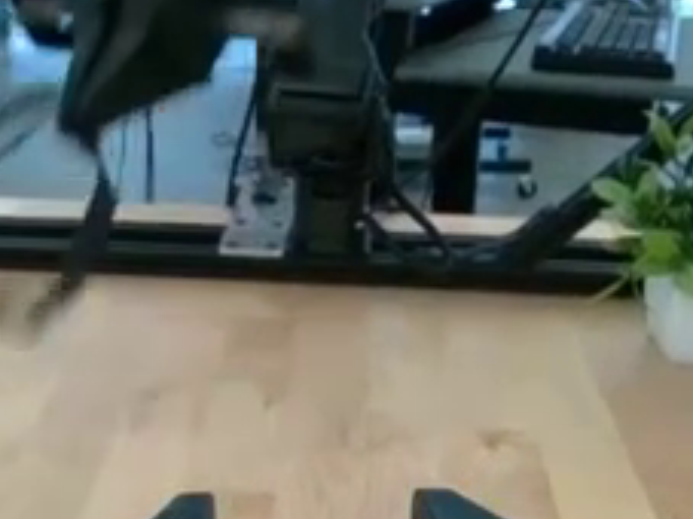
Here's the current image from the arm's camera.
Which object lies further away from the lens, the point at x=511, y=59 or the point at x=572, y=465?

the point at x=511, y=59

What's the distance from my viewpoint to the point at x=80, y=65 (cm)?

46.5 centimetres

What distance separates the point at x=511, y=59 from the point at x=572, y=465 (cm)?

79.3 centimetres

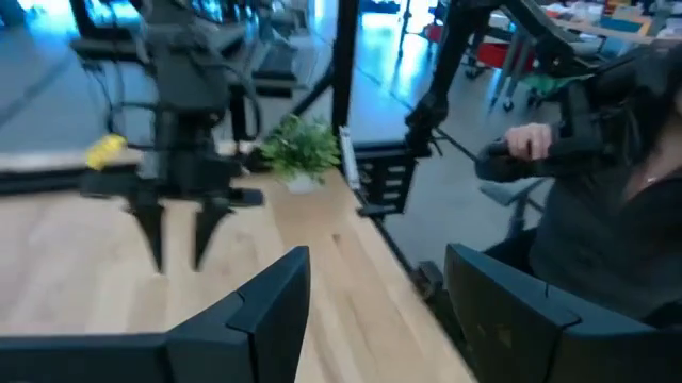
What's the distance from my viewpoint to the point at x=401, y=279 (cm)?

57.4 centimetres

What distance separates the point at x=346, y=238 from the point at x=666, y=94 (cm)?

53.0 centimetres

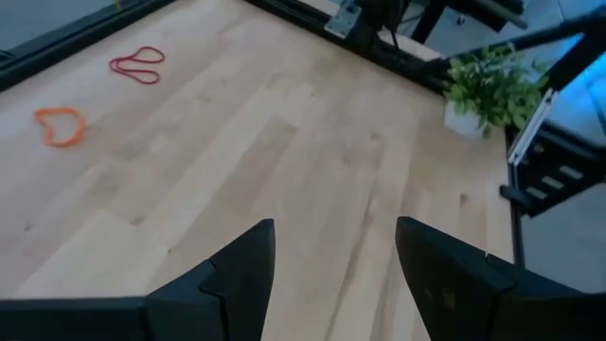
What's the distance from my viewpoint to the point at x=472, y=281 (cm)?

6.5 centimetres

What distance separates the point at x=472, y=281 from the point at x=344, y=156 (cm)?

41.5 centimetres

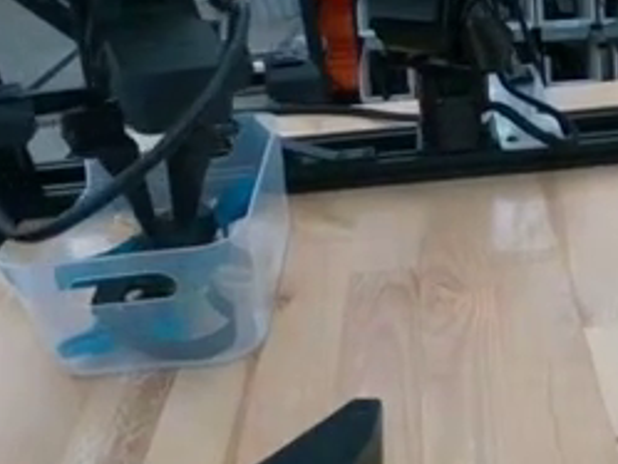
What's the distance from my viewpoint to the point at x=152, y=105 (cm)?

37.8 centimetres

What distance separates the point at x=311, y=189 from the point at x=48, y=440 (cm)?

29.3 centimetres

